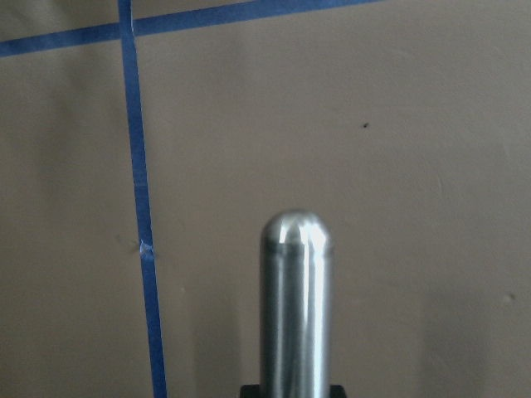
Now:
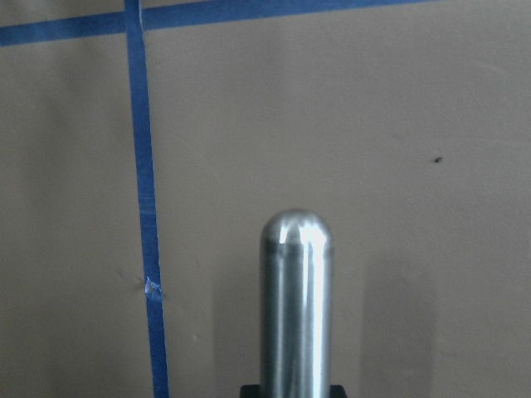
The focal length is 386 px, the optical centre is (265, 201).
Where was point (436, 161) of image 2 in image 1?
[364, 126]
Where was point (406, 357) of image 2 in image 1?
[354, 288]
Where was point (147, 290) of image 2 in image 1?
[141, 251]
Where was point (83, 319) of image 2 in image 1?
[86, 282]
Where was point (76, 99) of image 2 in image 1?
[80, 94]
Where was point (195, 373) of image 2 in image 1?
[183, 320]
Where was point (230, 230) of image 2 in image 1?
[208, 194]
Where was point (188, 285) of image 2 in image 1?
[176, 244]
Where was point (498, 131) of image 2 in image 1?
[409, 100]
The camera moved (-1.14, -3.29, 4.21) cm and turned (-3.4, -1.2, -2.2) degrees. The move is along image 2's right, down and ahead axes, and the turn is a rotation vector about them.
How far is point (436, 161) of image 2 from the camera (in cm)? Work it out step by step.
Same point in image 1: (364, 126)
Lens distortion: small
With the camera's turn undone = (364, 126) rotated by (3.4, 1.2, 2.2) degrees = (377, 106)
Shift in x = 377 - 436 = -59 px
Pixels from centre = 377 - 265 = 112 px
Depth = (focal length * move right - pixels from centre * move ahead) / shift = (386 * (-1.14) - 112 * 4.21) / (-59) = (-440.04 - 471.52) / (-59) = -911.56 / (-59) = 15.5 cm
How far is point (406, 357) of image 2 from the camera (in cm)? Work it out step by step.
Same point in image 1: (354, 288)
Lens distortion: small
With the camera's turn undone = (354, 288) rotated by (3.4, 1.2, 2.2) degrees = (359, 268)
Shift in y = 268 - 357 = -89 px
Pixels from centre = 268 - 201 = 67 px
Depth = (focal length * move down - pixels from centre * move ahead) / shift = (386 * (-3.29) - 67 * 4.21) / (-89) = (-1269.94 - 282.07) / (-89) = -1552.01 / (-89) = 17.4 cm
